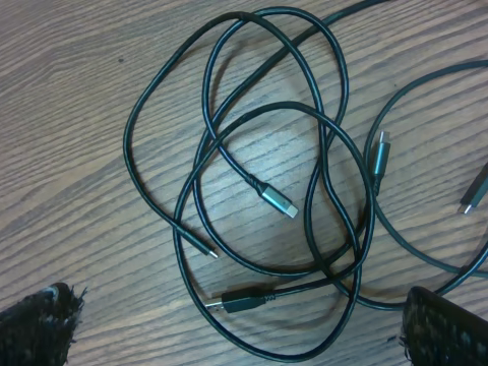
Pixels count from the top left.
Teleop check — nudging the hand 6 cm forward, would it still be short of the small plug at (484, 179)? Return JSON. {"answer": true}
